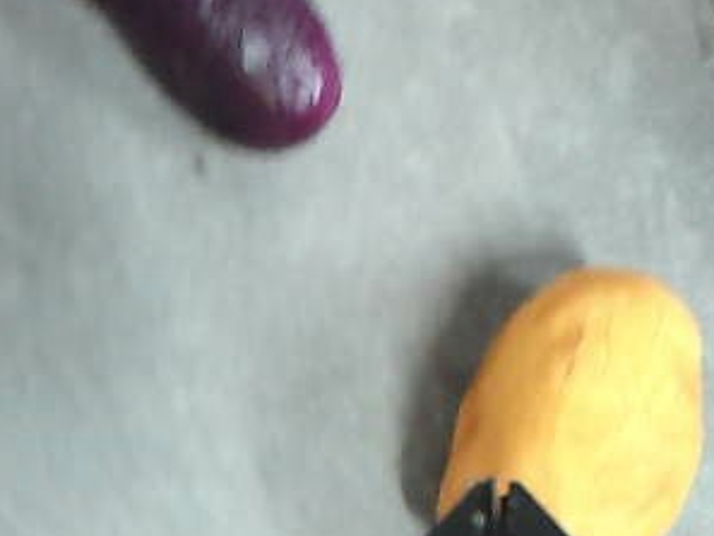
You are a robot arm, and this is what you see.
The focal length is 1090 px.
Operator: At what distance from the camera does the smooth orange-brown potato at x=578, y=405 appear?
Robot: 10.0 inches.
Operator: what is distance of the spot at x=268, y=407 to the camera
Robot: 10.9 inches.
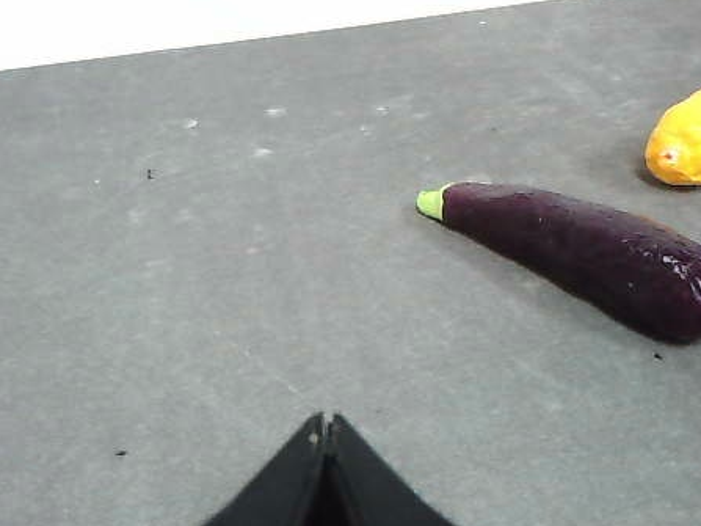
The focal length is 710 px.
Operator: At what distance from the camera does the dark purple eggplant at x=590, y=255 appear?
Robot: 12.4 inches.
Operator: what is distance of the spot at x=352, y=32 to the camera
Robot: 27.3 inches.
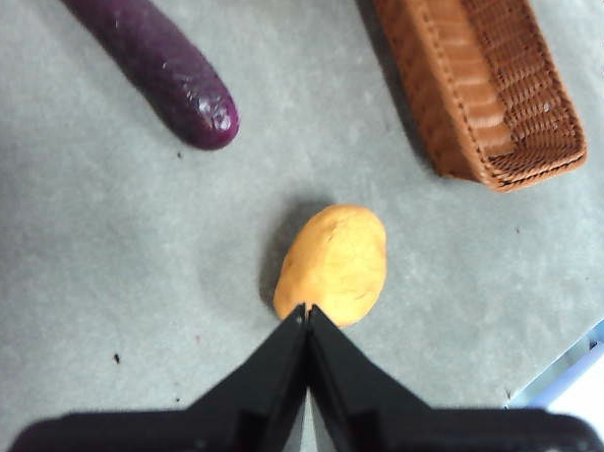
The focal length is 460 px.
Operator: At what distance from the camera does the potato at x=335, y=262 appear?
Robot: 10.2 inches.
Operator: what is distance of the spot at x=586, y=358 to the camera
Robot: 18.9 inches.
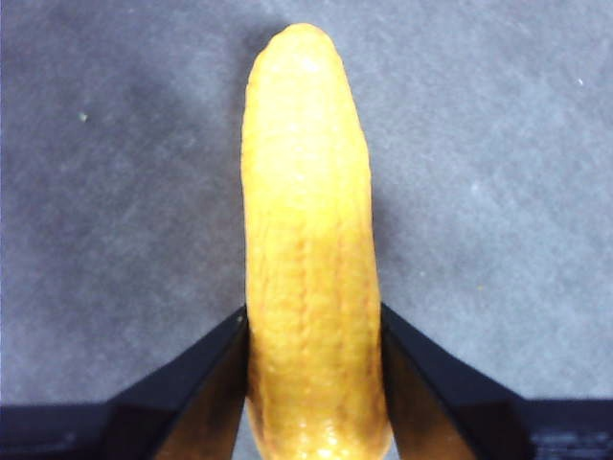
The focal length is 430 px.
Operator: At what distance from the camera does the spot at x=323, y=264 appear?
Robot: 4.4 inches.
Operator: what is distance of the spot at x=235, y=69 to the camera
Robot: 6.3 inches.
